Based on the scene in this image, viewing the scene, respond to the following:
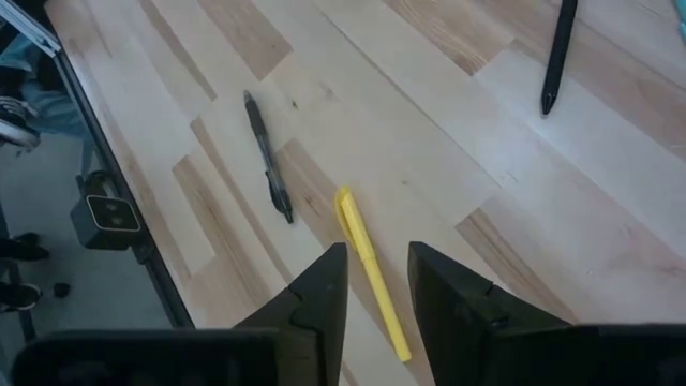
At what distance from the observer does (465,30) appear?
10.98 inches

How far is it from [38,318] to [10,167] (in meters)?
0.83

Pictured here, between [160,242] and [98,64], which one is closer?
[160,242]

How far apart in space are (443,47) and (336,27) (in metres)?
0.10

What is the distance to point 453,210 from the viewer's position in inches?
10.01

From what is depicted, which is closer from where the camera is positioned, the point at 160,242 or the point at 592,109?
the point at 592,109

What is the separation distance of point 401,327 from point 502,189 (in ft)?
0.40

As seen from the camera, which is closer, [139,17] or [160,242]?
[160,242]

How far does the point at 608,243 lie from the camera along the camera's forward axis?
0.22 metres

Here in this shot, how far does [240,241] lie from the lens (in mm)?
315

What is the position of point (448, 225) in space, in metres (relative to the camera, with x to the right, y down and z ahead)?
(0.077, 0.022, 0.254)

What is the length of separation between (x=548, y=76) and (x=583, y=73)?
0.077ft

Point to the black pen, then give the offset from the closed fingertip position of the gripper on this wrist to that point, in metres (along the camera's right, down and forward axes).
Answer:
[271, 172], offset (-0.074, -0.039, 0.201)

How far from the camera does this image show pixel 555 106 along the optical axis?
244 millimetres

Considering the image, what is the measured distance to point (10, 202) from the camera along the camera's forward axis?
1.68 meters

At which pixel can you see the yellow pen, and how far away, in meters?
[369,272], 0.262 meters

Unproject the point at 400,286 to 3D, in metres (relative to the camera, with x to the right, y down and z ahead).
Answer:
(0.042, 0.068, 0.257)

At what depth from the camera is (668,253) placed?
0.21 m

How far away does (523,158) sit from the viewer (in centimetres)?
24.4
